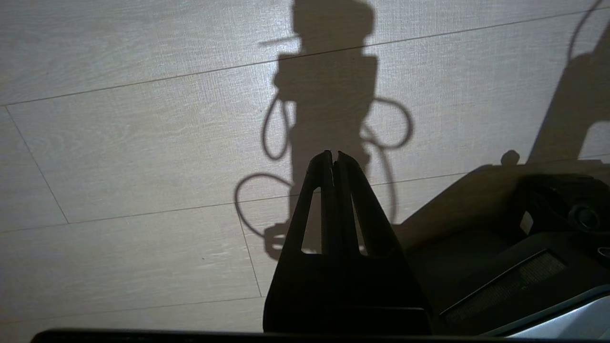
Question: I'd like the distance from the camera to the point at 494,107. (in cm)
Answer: 42.0 centimeters

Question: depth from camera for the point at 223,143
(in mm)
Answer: 446 millimeters

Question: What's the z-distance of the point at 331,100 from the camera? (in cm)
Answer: 42.0 centimeters

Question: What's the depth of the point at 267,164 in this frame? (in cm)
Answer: 45.8 centimeters

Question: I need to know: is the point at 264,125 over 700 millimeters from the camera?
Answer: no

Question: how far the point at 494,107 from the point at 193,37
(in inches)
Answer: 16.1 inches

